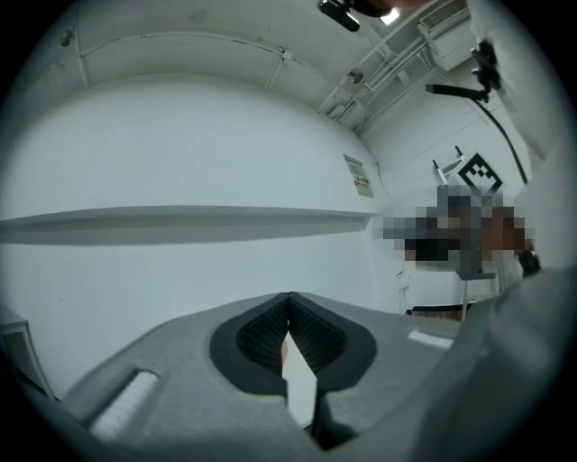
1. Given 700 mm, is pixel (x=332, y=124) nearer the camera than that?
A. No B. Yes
A.
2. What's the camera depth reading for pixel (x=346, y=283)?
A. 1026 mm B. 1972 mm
A.
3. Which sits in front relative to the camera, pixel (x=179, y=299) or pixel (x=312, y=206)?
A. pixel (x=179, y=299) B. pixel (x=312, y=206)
A.
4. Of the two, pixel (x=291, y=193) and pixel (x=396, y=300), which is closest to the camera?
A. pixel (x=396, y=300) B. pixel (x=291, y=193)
B.
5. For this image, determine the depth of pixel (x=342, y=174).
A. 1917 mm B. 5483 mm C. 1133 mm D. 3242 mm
C.
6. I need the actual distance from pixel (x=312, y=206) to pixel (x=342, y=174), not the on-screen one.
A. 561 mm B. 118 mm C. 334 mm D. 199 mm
A.
